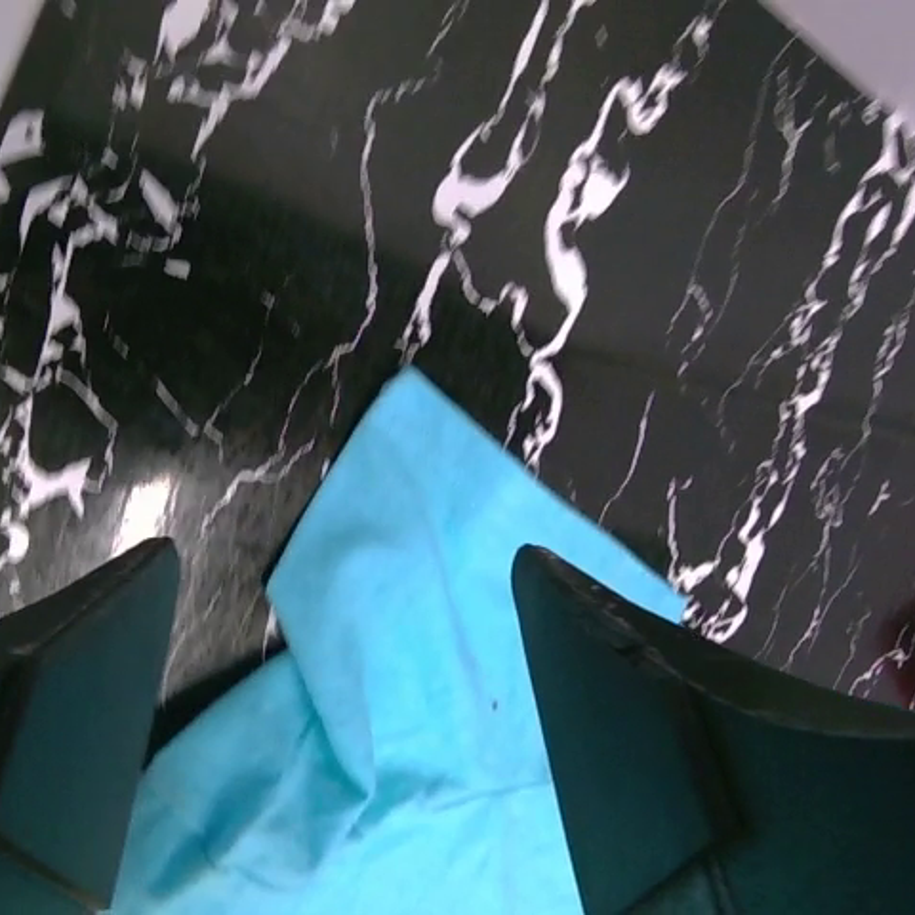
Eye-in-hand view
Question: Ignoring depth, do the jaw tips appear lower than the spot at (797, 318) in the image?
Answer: Yes.

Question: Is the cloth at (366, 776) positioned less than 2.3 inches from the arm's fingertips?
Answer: No.

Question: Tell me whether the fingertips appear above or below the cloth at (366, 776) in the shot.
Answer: Above.

